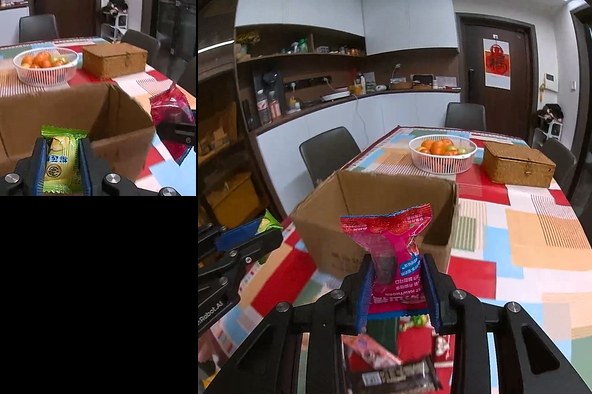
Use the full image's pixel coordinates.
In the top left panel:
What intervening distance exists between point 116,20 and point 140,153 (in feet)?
7.230

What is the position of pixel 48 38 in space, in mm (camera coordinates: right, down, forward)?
(-462, -582, 1686)

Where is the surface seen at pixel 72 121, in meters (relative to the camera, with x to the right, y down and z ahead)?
(-0.049, 0.046, 0.365)

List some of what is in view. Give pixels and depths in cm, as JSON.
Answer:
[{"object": "woven lidded box", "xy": [114, 59], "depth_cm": 69.2}, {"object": "open cardboard box", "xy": [64, 115], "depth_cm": 35.0}]

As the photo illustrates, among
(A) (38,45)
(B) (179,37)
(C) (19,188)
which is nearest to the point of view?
(C) (19,188)

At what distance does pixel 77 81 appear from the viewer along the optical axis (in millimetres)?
687

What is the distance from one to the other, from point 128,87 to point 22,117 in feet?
1.432

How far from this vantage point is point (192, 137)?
0.450 feet

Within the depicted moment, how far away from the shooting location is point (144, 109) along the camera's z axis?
277mm

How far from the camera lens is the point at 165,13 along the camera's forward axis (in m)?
1.791

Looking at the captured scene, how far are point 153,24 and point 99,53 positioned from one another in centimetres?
160.2

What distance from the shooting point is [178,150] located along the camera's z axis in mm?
154

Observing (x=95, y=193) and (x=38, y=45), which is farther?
(x=38, y=45)

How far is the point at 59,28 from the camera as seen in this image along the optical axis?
8.065ft

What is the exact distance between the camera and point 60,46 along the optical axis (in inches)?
42.90

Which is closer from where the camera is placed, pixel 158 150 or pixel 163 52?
pixel 158 150

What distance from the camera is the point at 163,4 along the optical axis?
5.777 feet

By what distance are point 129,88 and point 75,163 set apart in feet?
1.881
